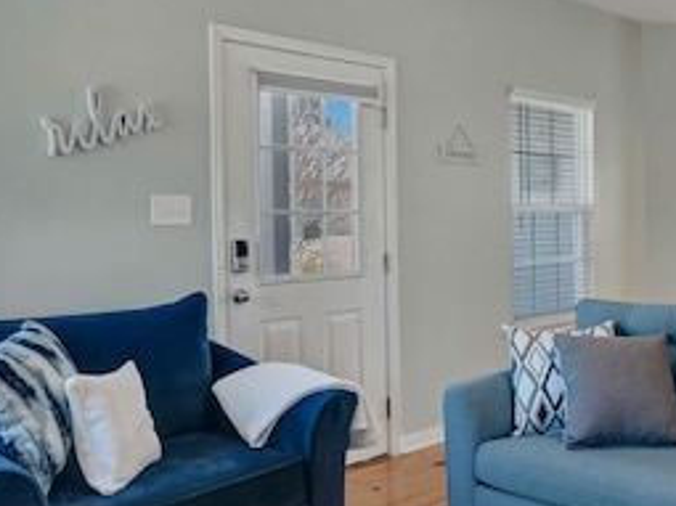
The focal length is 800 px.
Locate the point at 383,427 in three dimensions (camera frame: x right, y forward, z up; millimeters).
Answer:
(250, 4083, -870)

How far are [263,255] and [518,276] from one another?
175cm

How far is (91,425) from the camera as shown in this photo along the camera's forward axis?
2.48 meters

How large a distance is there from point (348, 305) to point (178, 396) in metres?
1.20

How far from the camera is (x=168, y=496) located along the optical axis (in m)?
2.40

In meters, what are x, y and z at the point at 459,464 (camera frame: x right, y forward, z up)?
(0.42, 2.69, -0.71)

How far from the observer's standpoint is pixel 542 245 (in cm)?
485

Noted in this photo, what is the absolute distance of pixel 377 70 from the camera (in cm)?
396

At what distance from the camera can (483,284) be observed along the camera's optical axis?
4457 mm

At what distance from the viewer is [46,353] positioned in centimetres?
260

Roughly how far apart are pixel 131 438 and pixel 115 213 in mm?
1004

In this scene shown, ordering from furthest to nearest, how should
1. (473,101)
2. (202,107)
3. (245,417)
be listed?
(473,101), (202,107), (245,417)

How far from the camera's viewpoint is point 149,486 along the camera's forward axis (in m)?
2.44

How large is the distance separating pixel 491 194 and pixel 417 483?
167 centimetres

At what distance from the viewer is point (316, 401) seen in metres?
2.68

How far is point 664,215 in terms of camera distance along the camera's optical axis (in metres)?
5.34

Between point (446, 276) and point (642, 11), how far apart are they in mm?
2421

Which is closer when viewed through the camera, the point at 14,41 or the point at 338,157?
the point at 14,41

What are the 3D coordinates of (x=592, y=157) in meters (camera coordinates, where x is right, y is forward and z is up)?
(1.69, 5.08, 0.64)

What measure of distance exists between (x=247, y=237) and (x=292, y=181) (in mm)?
352

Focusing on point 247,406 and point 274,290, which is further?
point 274,290

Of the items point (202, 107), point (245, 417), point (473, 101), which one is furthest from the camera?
point (473, 101)

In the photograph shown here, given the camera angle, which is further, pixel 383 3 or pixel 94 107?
pixel 383 3
